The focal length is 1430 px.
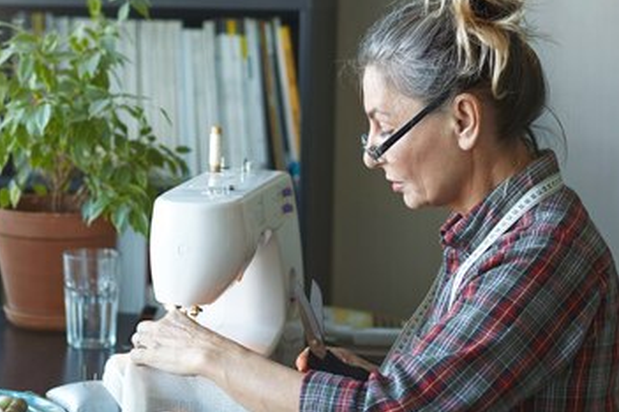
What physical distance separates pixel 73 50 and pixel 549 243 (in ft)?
3.74

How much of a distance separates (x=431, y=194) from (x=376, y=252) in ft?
4.74

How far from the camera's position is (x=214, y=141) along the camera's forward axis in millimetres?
1978

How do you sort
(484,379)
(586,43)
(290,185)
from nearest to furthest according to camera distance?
(484,379), (290,185), (586,43)

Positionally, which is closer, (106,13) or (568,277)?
(568,277)

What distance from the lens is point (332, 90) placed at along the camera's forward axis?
3.12 m

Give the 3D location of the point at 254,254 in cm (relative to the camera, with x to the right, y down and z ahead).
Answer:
(-7, 7, 196)

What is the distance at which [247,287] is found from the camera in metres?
2.00

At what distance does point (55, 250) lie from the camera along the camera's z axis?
2506mm

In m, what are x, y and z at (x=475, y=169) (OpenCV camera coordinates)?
(0.21, -0.05, 1.80)

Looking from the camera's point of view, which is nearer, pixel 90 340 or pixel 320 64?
pixel 90 340

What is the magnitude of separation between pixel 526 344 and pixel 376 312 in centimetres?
169

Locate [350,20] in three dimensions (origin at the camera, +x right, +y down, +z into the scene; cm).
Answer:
(9, -41, 316)

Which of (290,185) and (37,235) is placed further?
(37,235)

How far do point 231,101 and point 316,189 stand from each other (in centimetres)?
25

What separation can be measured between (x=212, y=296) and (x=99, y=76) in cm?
71

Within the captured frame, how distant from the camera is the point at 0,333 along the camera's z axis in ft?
8.20

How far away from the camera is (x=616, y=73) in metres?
3.12

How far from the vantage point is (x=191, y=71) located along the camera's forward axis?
2.88 metres

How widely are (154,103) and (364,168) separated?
0.55m

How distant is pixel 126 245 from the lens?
110 inches

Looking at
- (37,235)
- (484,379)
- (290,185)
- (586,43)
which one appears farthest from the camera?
(586,43)

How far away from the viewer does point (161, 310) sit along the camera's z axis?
254cm
